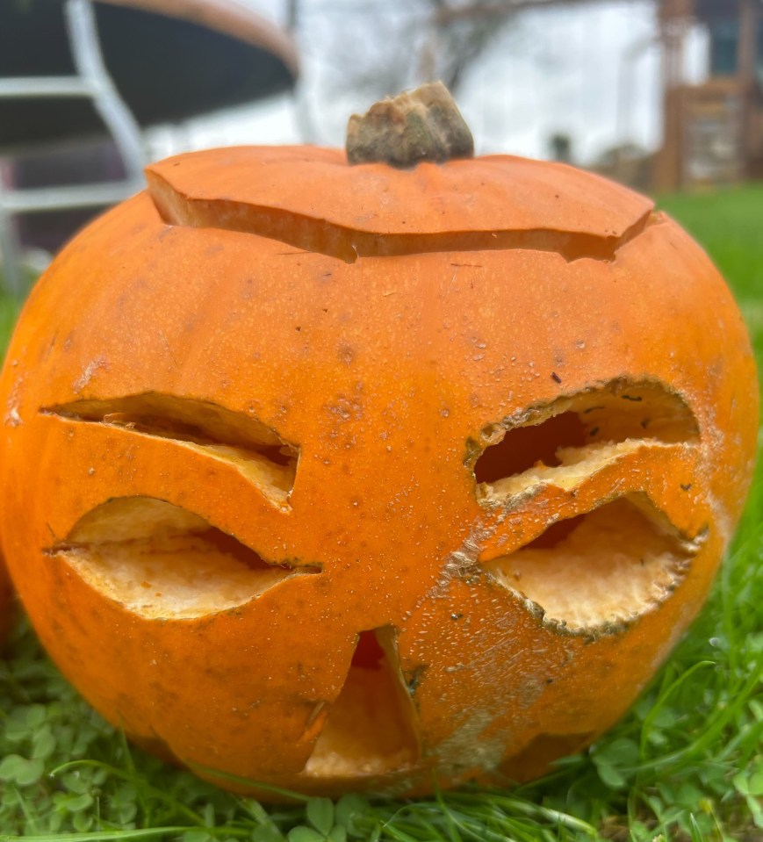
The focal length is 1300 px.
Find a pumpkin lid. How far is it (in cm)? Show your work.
Location: (396, 204)
Endpoints: (150, 186), (649, 218)
Span in pixels = √((649 - 150)² + (218 - 186)²) = 500 px
True span ≈ 16.2 cm
Distance = focal length · true span / span in pixels = 1300 · 16.2 / 500 = 42.1 cm
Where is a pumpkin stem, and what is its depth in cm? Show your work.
Location: (410, 130)
Endpoints: (347, 139), (464, 121)
Span in pixels = √((464 - 347)² + (139 - 121)²) = 118 px
True span ≈ 4.2 cm
Distance = focal length · true span / span in pixels = 1300 · 4.2 / 118 = 46.3 cm
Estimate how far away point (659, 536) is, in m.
0.440
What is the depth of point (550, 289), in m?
0.408
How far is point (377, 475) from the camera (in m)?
0.391
